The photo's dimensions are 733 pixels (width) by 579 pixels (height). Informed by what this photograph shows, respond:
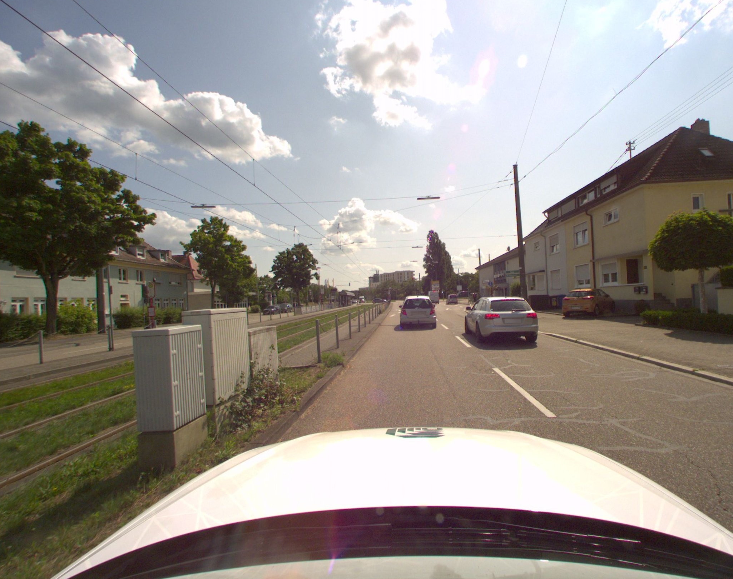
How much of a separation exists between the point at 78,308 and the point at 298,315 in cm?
1554

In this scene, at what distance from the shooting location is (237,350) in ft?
14.1

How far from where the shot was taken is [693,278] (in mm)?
15787

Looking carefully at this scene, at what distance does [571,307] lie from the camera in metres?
17.0

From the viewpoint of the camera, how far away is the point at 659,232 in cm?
1120

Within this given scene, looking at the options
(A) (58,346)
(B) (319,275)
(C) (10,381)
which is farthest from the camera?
(B) (319,275)

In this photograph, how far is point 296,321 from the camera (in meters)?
27.6

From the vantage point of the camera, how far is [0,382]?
8655 millimetres

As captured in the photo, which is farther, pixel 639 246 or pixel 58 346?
pixel 58 346

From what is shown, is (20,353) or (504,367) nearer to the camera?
(504,367)

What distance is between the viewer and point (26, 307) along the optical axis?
28148mm

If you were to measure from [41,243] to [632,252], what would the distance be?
32261 mm

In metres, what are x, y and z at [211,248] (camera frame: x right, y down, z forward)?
(-17.48, -4.58, 42.81)

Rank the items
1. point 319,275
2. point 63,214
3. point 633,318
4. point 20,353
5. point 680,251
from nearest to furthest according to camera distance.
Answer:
point 680,251 → point 633,318 → point 20,353 → point 63,214 → point 319,275

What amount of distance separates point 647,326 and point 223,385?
14.5 meters

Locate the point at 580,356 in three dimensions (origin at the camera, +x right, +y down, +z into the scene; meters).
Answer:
(5.15, 1.59, 7.71)

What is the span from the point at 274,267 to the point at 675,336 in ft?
229

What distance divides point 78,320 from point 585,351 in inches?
1266

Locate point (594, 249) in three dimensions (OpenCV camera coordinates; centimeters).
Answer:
(1489, -258, 2093)

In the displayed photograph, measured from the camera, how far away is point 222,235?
44.2 m

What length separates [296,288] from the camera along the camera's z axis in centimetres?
7527

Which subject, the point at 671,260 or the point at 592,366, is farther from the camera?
the point at 671,260

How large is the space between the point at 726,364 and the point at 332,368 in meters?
7.58
